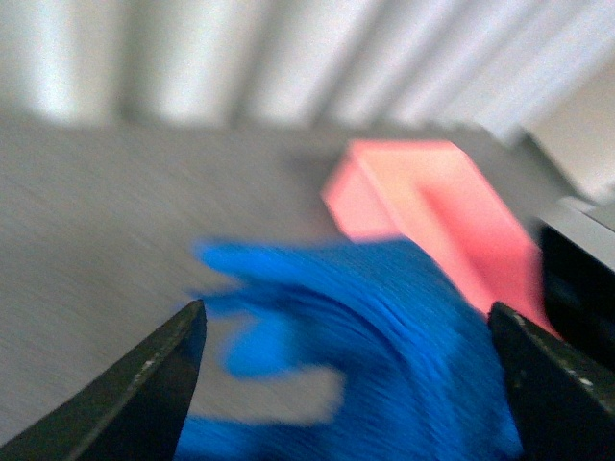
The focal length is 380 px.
Relative to the camera, point (83,374) is deeper than point (168,392) by 0.23 m.
The depth of point (570,16) is 0.75 m.
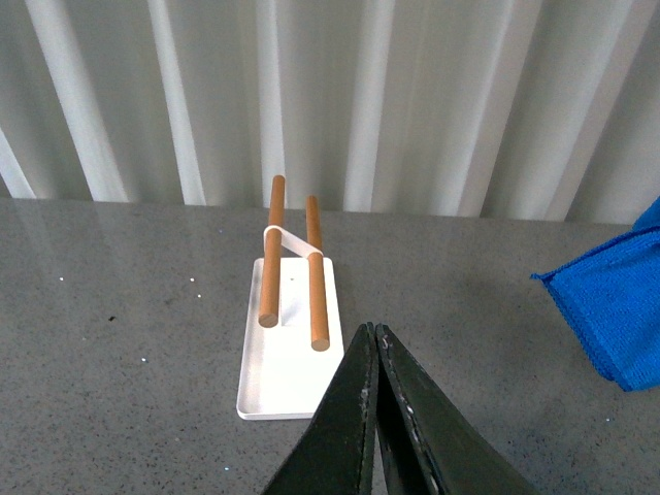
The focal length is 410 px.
Relative to the camera, point (70,171) is deeper than point (269,90) by 0.12 m.
The depth of point (157,187) is 0.74 m.
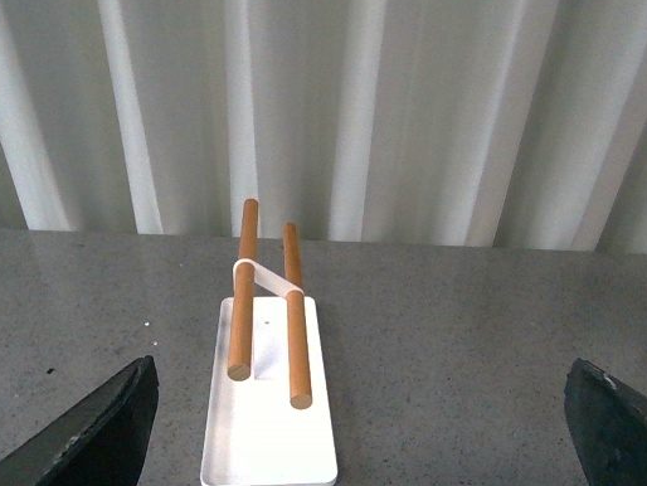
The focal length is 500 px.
The depth of point (603,108) is 0.65 m.
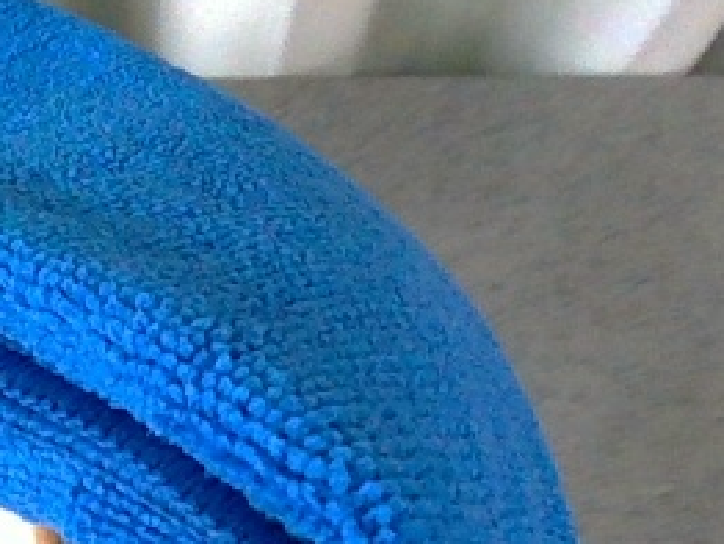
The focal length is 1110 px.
The depth of point (606,241) is 0.46 m.
